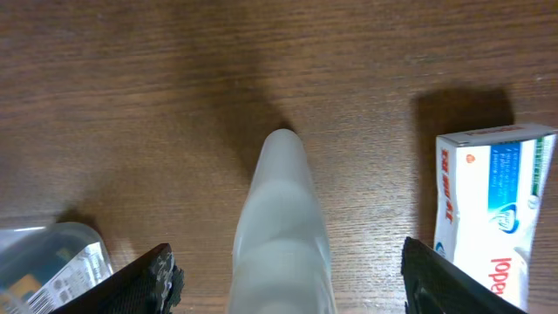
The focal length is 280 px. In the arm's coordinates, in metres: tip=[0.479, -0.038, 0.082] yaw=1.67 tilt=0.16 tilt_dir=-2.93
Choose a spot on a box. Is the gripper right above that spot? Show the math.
Box: at (493, 160)
Going straight down, the gripper lands at: (279, 173)
Error right in the picture ≈ 0.107 m
Error up in the picture ≈ 0.021 m
Picture right, in the arm's axes = (cos(yaw), sin(yaw)) = (cos(1.67), sin(1.67)) = (-0.099, 0.995)
Picture up, in the arm's axes = (-sin(yaw), cos(yaw)) = (-0.995, -0.099)
Move = error right × picture right + error up × picture up = 0.107 × (-0.099, 0.995) + 0.021 × (-0.995, -0.099) = (-0.031, 0.104) m
Target = tip + move = (0.479, -0.038) + (-0.031, 0.104) = (0.448, 0.066) m
Length of the move = √((-0.031)² + 0.104²) = 0.109 m
Lined up (within 0.02 m)? 0.109 ≥ 0.02, so no
